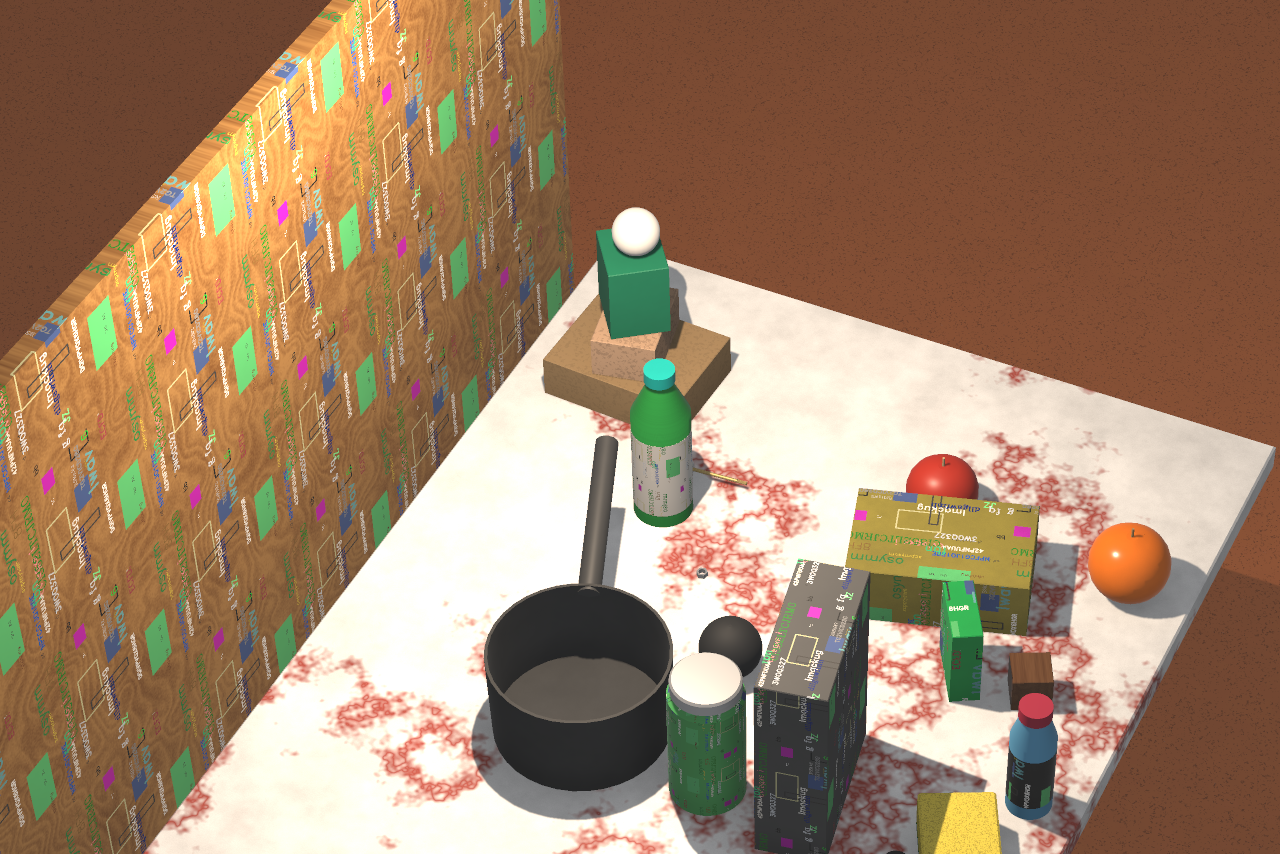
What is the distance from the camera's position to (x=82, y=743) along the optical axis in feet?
9.881

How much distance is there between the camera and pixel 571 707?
3.168m

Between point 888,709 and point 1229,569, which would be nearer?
point 888,709

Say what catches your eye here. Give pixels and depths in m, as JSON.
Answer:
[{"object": "box", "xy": [961, 640], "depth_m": 3.109}]

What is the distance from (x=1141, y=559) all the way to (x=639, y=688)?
48.0cm

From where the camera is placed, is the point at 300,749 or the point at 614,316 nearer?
the point at 300,749

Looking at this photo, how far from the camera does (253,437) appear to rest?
3.137 meters

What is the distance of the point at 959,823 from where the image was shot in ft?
9.879

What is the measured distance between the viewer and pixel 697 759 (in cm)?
301.7

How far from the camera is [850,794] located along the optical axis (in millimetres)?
3090

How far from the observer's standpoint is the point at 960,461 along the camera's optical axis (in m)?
3.307

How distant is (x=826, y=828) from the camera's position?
3.002 m

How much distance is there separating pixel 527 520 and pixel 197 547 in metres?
0.381

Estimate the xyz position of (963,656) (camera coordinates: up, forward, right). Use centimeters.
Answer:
(-20.7, 312.4, 29.2)

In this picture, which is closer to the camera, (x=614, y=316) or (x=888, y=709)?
(x=888, y=709)

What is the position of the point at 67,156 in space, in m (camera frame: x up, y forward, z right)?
(0.395, 5.047, -0.836)

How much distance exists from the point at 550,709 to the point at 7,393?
67.4cm

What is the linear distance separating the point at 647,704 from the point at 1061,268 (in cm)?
190.6
